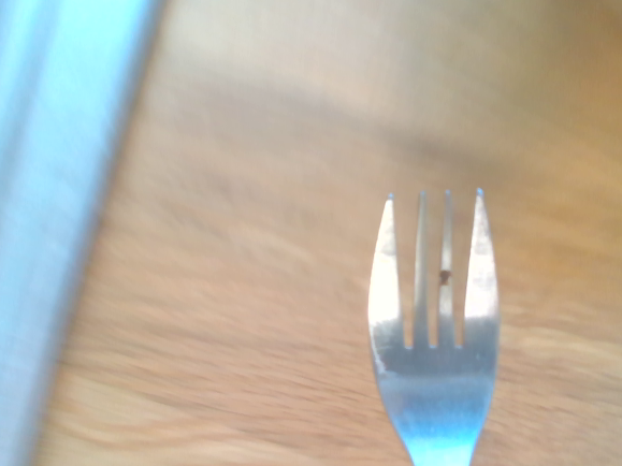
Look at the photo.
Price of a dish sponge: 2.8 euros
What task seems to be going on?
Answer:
The camera seems to be looking closely at a metal fork with a small dark speck on one tine, perhaps to check or clean it.
What's the distance from my viewpoint to the point at <458, 49>? Round it.
Answer:
about 8 in
Given 10 in, is the spot located at <18, 252> nearer the camera than that?
Answer:
yes
what is distance of the fork located at <433, 379> to the camera
Round it.
Answer:
about 9 in
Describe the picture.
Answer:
A shiny metal fork with four tines and a dark speck on one of them is seen above a blurry wood-grain surface, with a pale bluish strip along the left edge.
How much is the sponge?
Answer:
The sponge costs 2.8 euros.
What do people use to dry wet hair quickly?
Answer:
A hair dryer
